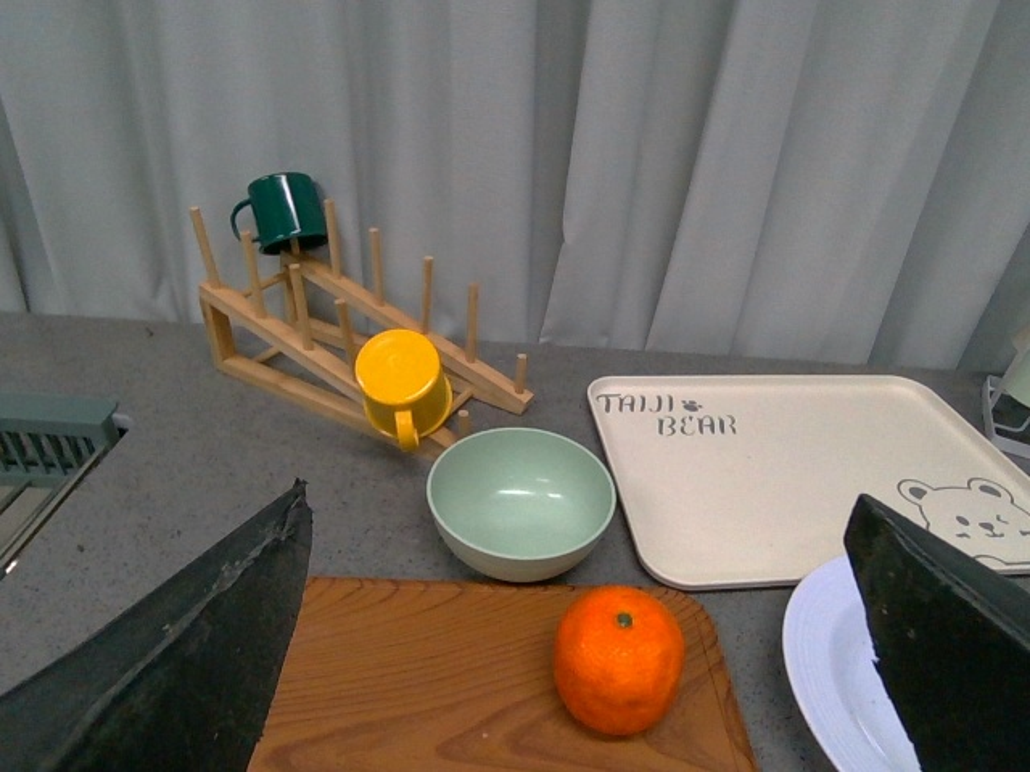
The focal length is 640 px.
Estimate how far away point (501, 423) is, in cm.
61.8
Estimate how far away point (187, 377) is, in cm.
65.9
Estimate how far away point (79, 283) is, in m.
0.73
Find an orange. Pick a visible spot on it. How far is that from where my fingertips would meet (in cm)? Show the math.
Where the fingertips would meet: at (579, 512), depth ≈ 10.2 cm
Orange: at (620, 650), depth ≈ 33.1 cm
Ahead = object depth - fingertip depth = 33.1 - 10.2 = 22.9 cm
Right of the fingertips ≈ 4.5 cm
Down from the fingertips ≈ 11.3 cm
Distance = sqrt(ahead^2 + right^2 + down^2) = sqrt(22.9^2 + 4.5^2 + 11.3^2) = 25.9 cm
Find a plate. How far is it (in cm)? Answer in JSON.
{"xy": [848, 711], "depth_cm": 36.1}
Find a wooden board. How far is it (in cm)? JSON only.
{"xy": [409, 674], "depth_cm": 38.2}
